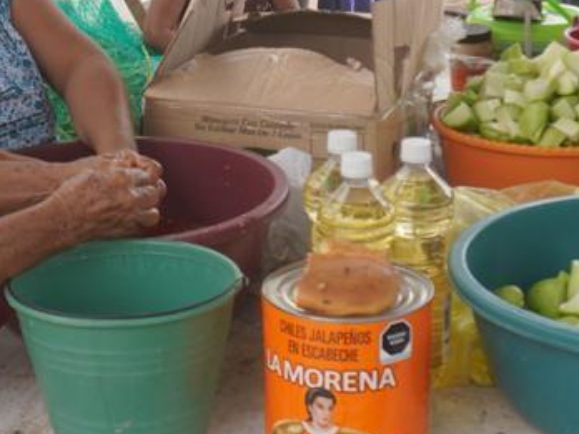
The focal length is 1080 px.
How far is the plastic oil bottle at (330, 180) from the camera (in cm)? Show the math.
Edge pixels: (355, 131), (307, 218)
Actual size ≈ 14.3 cm
Apparent size = √((355 - 307)² + (218 - 131)²) = 99 px
Distance from the camera = focal length · actual size / apparent size = 1080 · 14.3 / 99 = 156.0 cm
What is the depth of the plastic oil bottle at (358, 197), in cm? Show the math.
Edge pixels: (354, 149), (354, 251)
Actual size ≈ 12.9 cm
Apparent size = 251 - 149 = 102 px
Distance from the camera = focal length · actual size / apparent size = 1080 · 12.9 / 102 = 136.6 cm
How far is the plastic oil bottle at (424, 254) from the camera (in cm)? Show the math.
Edge pixels: (402, 139), (437, 377)
Actual size ≈ 32.6 cm
Apparent size = √((437 - 402)² + (377 - 139)²) = 241 px
Distance from the camera = focal length · actual size / apparent size = 1080 · 32.6 / 241 = 146.1 cm
